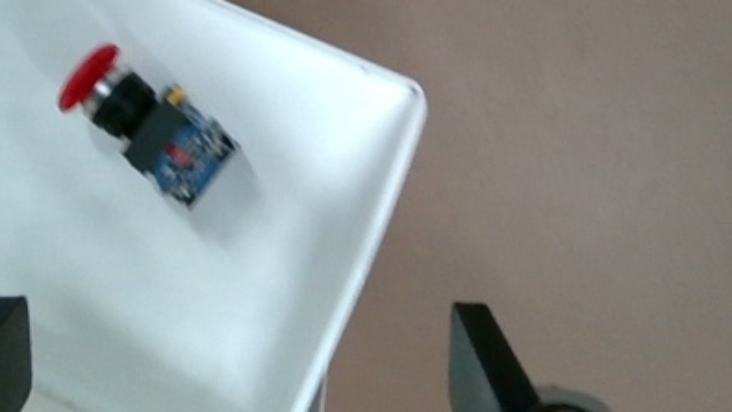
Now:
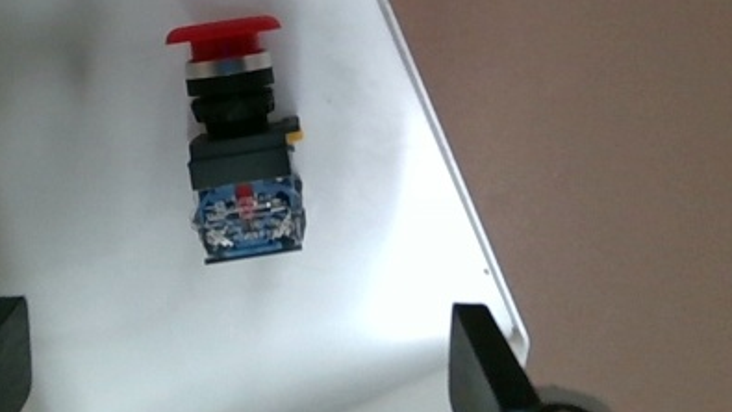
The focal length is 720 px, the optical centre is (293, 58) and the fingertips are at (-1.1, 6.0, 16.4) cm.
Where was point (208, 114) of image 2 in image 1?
[117, 127]
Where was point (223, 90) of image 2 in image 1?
[111, 105]
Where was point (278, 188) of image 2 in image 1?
[188, 129]
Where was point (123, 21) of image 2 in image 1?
[37, 123]
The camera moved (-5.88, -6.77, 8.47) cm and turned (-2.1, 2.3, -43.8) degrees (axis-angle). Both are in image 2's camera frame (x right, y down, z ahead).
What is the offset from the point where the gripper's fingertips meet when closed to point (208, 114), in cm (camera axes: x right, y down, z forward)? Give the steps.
In image 1: (117, 127)
Lens distortion: small
Without the rotation = (117, 127) rotated by (2.1, -2.3, 43.8) degrees = (99, -50)
Parallax in y = -50 - 114 = -164 px
Pixels from centre = -50 - 58 = -108 px
Depth = (focal length * move down - pixels from centre * move ahead) / parallax = (720 * (-6.77) - (-108) * 8.47) / (-164) = (-4874.4 - (-914.76)) / (-164) = -3959.64 / (-164) = 24.1 cm
Right of the camera = (x - centre x) * depth / focal length = (208 - 293) * 24.1 / 720 = -2.8 cm
Down from the camera = (y - centre y) * depth / focal length = (114 - 58) * 24.1 / 720 = 1.9 cm
From the fingertips = (right, down, depth) - fingertips = (-2.8, 1.9, 24.1) - (-1.1, 6.0, 16.4) = (-1.7, -4.1, 7.7) cm
Between the fingers? no
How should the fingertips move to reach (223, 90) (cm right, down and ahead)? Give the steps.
In image 1: (111, 105)
Lens distortion: small
Without the rotation = (111, 105) rotated by (2.1, -2.3, 43.8) degrees = (110, -70)
Parallax in y = -70 - 90 = -160 px
Pixels from centre = -70 - 58 = -128 px
Depth = (focal length * move down - pixels from centre * move ahead) / parallax = (720 * (-6.77) - (-128) * 8.47) / (-160) = (-4874.4 - (-1084.16)) / (-160) = -3790.24 / (-160) = 23.7 cm
Right of the camera = (x - centre x) * depth / focal length = (223 - 293) * 23.7 / 720 = -2.3 cm
Down from the camera = (y - centre y) * depth / focal length = (90 - 58) * 23.7 / 720 = 1.1 cm
From the fingertips = (right, down, depth) - fingertips = (-2.3, 1.1, 23.7) - (-1.1, 6.0, 16.4) = (-1.2, -4.9, 7.3) cm
Between the fingers? no
